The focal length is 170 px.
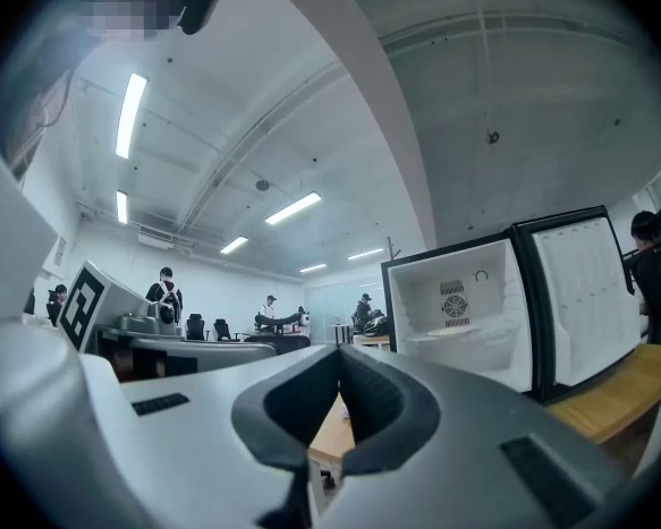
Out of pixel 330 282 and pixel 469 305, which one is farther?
pixel 330 282

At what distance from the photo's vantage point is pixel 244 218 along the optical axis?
12.429 ft

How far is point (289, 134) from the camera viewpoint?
2068 millimetres

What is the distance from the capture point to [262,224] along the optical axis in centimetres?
410.2

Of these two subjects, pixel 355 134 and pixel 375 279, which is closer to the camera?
pixel 355 134

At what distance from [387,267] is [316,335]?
5.446m

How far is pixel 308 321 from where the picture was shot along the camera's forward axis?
5671mm

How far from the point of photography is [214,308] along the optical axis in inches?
172.35

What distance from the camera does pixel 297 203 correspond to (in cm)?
250.7

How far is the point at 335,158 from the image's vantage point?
2.518 m

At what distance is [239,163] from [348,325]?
4705 mm

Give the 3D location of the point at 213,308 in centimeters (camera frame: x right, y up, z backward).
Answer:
(-335.1, -126.1, -435.1)

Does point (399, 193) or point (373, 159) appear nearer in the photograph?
point (373, 159)

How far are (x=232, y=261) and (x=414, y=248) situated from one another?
5708mm

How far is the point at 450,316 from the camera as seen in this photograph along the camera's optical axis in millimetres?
534

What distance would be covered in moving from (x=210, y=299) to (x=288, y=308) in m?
2.477

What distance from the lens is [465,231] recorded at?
3702 mm

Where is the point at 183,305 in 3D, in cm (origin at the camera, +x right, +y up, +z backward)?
(-397.3, -109.4, -379.2)

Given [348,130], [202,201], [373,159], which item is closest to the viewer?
[348,130]

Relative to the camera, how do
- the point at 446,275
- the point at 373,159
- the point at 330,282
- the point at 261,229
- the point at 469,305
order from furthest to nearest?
1. the point at 330,282
2. the point at 261,229
3. the point at 373,159
4. the point at 446,275
5. the point at 469,305

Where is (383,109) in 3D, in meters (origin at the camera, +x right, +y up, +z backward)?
(0.291, 0.888, -0.747)

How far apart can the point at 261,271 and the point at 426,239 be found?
4856mm

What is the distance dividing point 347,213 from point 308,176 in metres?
1.351
